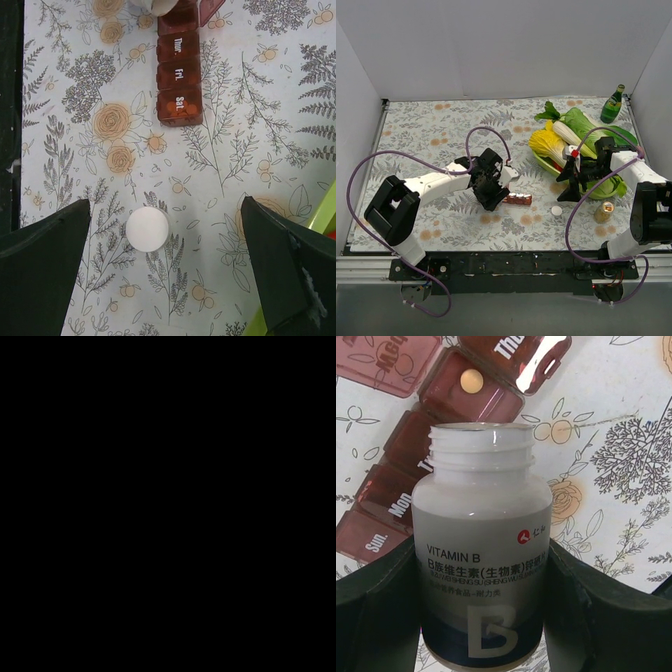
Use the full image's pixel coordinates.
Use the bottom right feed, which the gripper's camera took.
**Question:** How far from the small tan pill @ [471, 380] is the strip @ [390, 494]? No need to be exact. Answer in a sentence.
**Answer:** As the crow flies, the strip @ [390, 494] to the small tan pill @ [471, 380] is 0.07 meters.

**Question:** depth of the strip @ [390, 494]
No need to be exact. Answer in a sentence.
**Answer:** Relative to the camera, the strip @ [390, 494] sits at a depth of 0.15 meters.

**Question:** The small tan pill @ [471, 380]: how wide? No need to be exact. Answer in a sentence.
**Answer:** The width across the small tan pill @ [471, 380] works out to 0.01 meters.

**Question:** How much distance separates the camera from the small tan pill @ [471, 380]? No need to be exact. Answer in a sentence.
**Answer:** The small tan pill @ [471, 380] appears at a camera distance of 0.14 meters.

